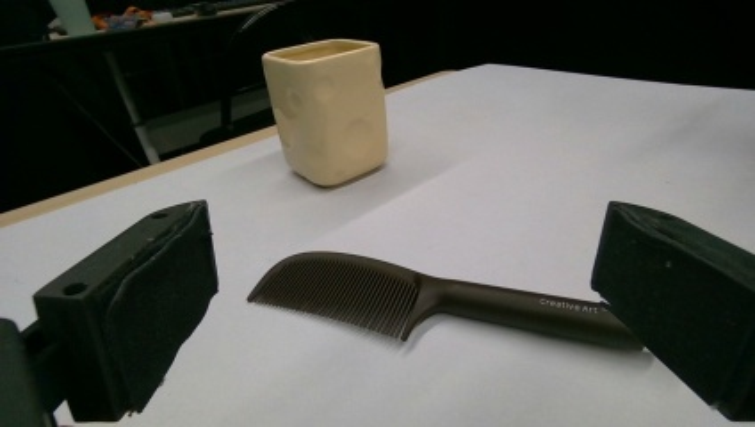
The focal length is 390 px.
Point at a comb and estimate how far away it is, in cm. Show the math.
Position in the image: (355, 289)
Endpoints: (265, 275), (639, 349)
Size in pixels = sqrt((639 - 265)^2 + (349 - 275)^2) = 381 px
Real size: about 20.8 cm
Depth = focal length * real size / size in pixels = 390 * 20.8 / 381 = 21.3 cm
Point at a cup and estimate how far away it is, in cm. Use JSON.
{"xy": [323, 79], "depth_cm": 29.3}
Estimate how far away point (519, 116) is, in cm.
46.0
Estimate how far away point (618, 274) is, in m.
0.08
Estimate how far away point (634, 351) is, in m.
0.18
